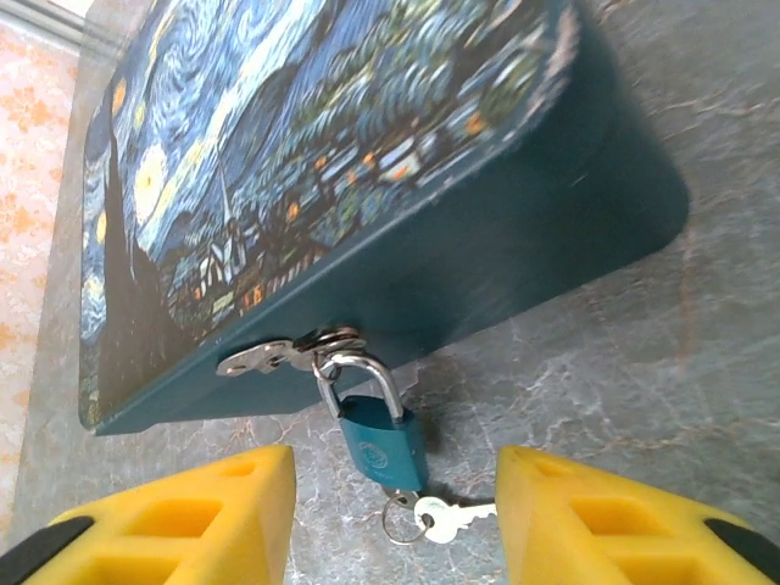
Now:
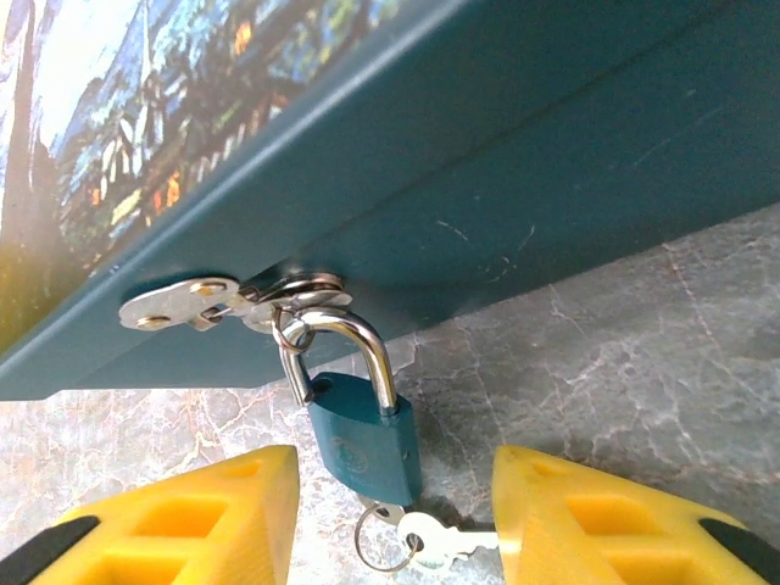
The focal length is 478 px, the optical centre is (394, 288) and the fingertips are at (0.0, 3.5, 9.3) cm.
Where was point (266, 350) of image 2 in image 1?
[306, 382]
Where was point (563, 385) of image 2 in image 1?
[524, 392]
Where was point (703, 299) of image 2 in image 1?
[611, 323]
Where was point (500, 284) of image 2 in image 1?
[472, 322]
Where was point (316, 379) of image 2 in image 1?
[344, 401]
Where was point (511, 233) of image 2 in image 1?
[473, 291]
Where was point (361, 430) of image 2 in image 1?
[380, 435]
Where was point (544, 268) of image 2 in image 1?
[501, 308]
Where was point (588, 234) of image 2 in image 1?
[523, 286]
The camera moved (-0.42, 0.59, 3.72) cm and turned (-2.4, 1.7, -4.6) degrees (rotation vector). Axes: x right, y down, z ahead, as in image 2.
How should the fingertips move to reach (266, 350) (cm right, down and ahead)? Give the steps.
In image 1: (306, 382)
Lens distortion: small
With the camera's turn undone = (306, 382) rotated by (2.4, -1.7, 4.6) degrees = (285, 354)
Parallax in x = 285 − 266 = 19 px
Pixels from centre = 285 − 394 = -109 px
Depth = (focal length × move right − pixels from centre × move ahead) / parallax = (478 × (-0.42) − (-109) × 3.72) / 19 = (-200.76 − (-405.48)) / 19 = 204.72 / 19 = 10.8 cm
Right of the camera = (x − centre x) × depth / focal length = (266 − 394) × 10.8 / 478 = -2.9 cm
Down from the camera = (y − centre y) × depth / focal length = (350 − 288) × 10.8 / 478 = 1.4 cm
Offset = (right, down, depth) − fingertips = (-2.9, 1.4, 10.8) − (0.0, 3.5, 9.3) = (-2.9, -2.1, 1.5) cm
Is that point where the fingertips would close? no
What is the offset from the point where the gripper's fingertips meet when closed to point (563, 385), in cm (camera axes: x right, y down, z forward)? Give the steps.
In image 1: (524, 392)
Lens distortion: small
With the camera's turn undone = (524, 392) rotated by (2.4, -1.7, 4.6) degrees = (500, 380)
Parallax in x = 500 − 563 = -63 px
Pixels from centre = 500 − 394 = 106 px
Depth = (focal length × move right − pixels from centre × move ahead) / parallax = (478 × (-0.42) − 106 × 3.72) / (-63) = (-200.76 − 394.32) / (-63) = -595.08 / (-63) = 9.4 cm
Right of the camera = (x − centre x) × depth / focal length = (563 − 394) × 9.4 / 478 = 3.3 cm
Down from the camera = (y − centre y) × depth / focal length = (385 − 288) × 9.4 / 478 = 1.9 cm
Offset = (right, down, depth) − fingertips = (3.3, 1.9, 9.4) − (0.0, 3.5, 9.3) = (3.3, -1.6, 0.1) cm
Is that point where the fingertips would close? maybe
